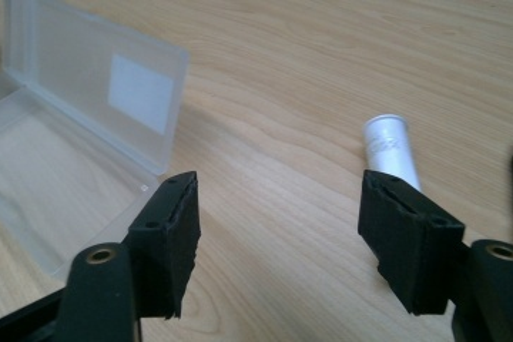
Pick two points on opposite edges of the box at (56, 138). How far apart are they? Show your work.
Actual size ~ 14.1 cm
Opposite edges: (10, 231), (113, 24)
Size in the image = sqrt((113 - 10)**2 + (231 - 24)**2) = 231 px
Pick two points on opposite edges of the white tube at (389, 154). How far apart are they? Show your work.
Actual size ~ 2.2 cm
Opposite edges: (369, 159), (409, 150)
Size in the image = sqrt((409 - 369)**2 + (159 - 150)**2) = 41 px
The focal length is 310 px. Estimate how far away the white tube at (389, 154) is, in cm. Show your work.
Depth = focal length * actual size / size in the image = 310 * 2.2 / 41 = 16.6 cm
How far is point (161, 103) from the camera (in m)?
0.171
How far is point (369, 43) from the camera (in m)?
0.273
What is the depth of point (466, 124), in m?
0.205
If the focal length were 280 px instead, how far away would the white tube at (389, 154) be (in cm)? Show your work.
Depth = focal length * actual size / size in the image = 280 * 2.2 / 41 = 15.0 cm
